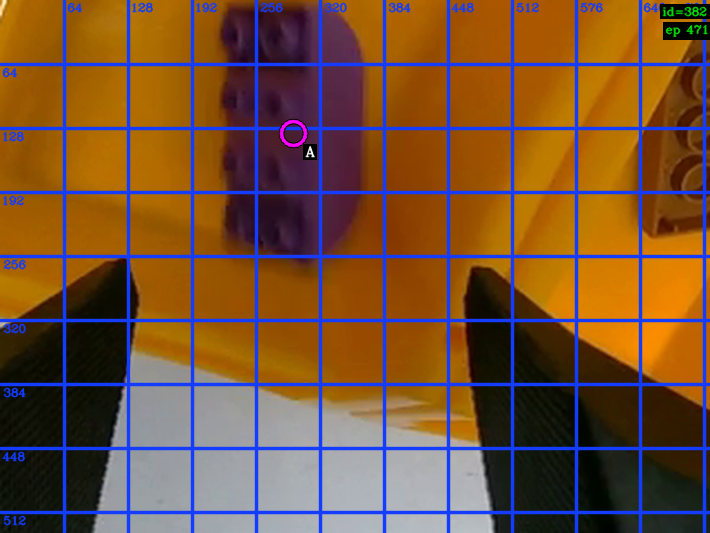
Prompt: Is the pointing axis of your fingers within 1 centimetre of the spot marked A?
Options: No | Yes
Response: No

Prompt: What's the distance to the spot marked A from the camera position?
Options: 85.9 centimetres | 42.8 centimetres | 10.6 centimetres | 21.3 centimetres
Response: 21.3 centimetres

